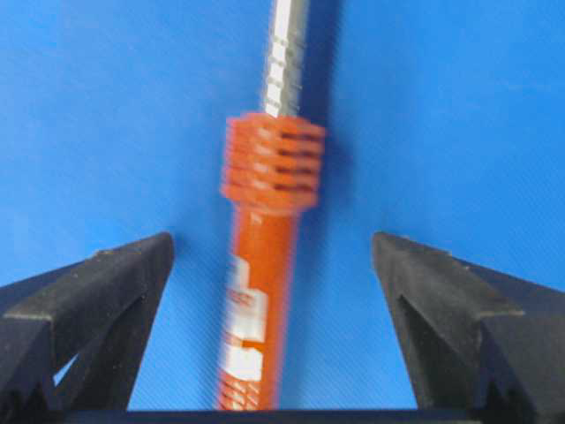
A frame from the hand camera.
What depth would a depth sensor at the camera report for the soldering iron at (265,291)? No need to be exact.
14cm.
i need the depth for the point at (168,79)
No need to be exact.
16cm.
How far is the point at (79,76) from where the picture was taken? No need to be exact.
16cm.
From this vantage point, how far off is the point at (230,77)? No need to be exact.
16cm.
what depth is the point at (345,60) at
No need to be exact.
15cm.
How far is the soldering iron at (265,291) located from the point at (234,62)? No need to be exact.
6cm.
